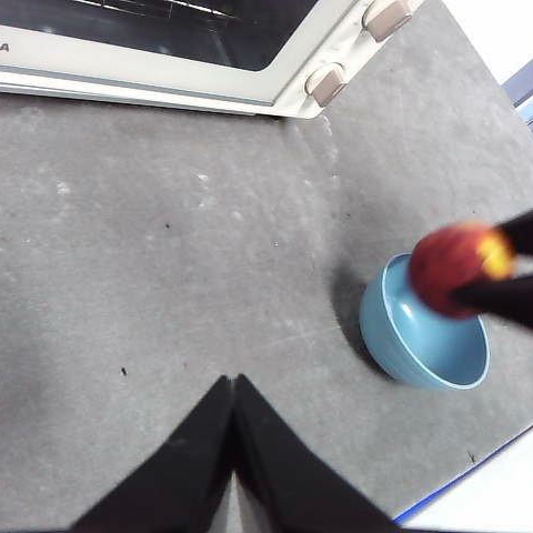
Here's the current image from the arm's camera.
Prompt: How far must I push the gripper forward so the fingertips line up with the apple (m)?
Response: 0.21

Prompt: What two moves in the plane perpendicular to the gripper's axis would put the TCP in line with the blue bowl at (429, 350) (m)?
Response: right 0.18, down 0.16

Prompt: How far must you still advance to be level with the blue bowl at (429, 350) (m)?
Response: 0.30

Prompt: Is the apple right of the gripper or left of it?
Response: right

